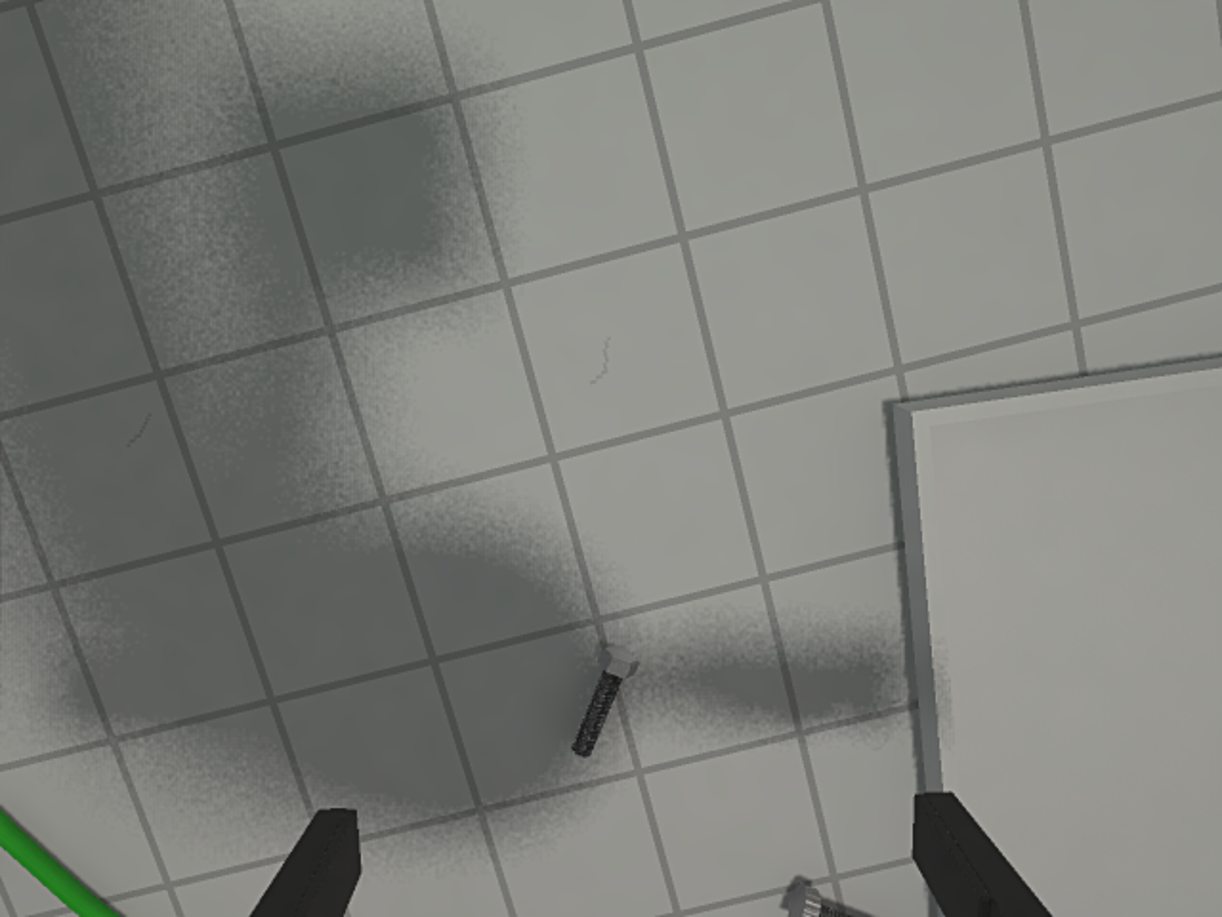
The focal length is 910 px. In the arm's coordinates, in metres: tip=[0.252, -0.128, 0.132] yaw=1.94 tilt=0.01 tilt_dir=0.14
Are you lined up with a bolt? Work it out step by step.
Bolt: at (604, 696)
Spot straight below the gripper: (629, 708)
Gap right in the image ~ -0.005 m
Gap up in the image ~ 0.006 m
Image right, in the arm's axes = (cos(yaw), sin(yaw)) = (cos(1.94), sin(1.94)) = (-0.361, 0.933)
Image up, in the arm's axes = (-sin(yaw), cos(yaw)) = (-0.933, -0.361)
Move = gap right * image right + gap up * image up = -0.005 * (-0.361, 0.933) + 0.006 * (-0.933, -0.361) = (-0.004, -0.007) m
Target = tip + move = (0.252, -0.128) + (-0.004, -0.007) = (0.248, -0.135) m
Distance to move = sqrt((-0.004)**2 + (-0.007)**2) = 0.008 m
Lined up (within 0.02 m)? 0.008 < 0.02, so yes
